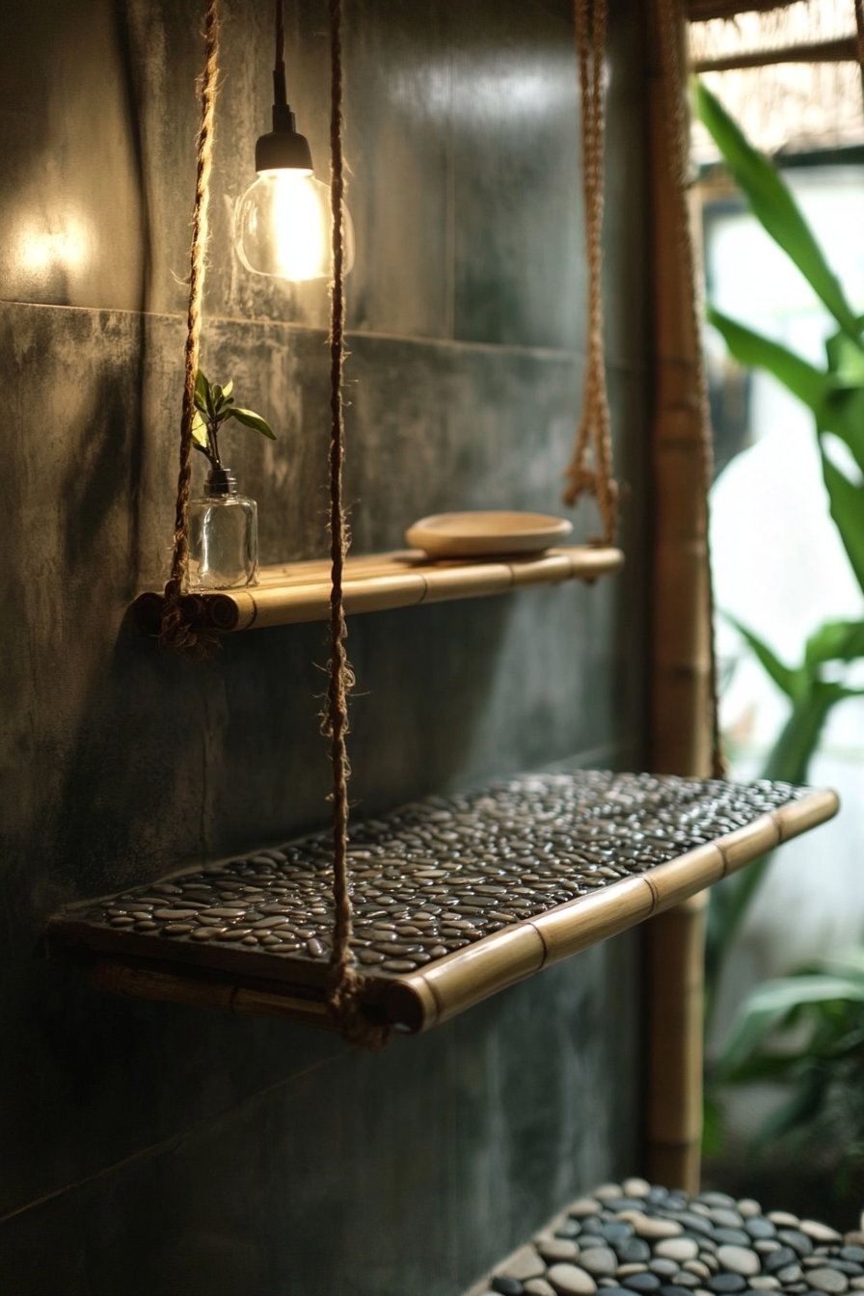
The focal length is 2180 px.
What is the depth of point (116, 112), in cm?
173.2
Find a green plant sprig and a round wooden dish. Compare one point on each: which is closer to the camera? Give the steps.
Green plant sprig: at (218, 415), depth ~ 177.7 cm
Round wooden dish: at (486, 534), depth ~ 203.6 cm
Comparison: 177.7 < 203.6
Answer: green plant sprig
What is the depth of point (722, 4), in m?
2.539
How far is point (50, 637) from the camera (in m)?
1.697
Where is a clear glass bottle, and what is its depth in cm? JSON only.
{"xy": [222, 535], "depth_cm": 176.1}
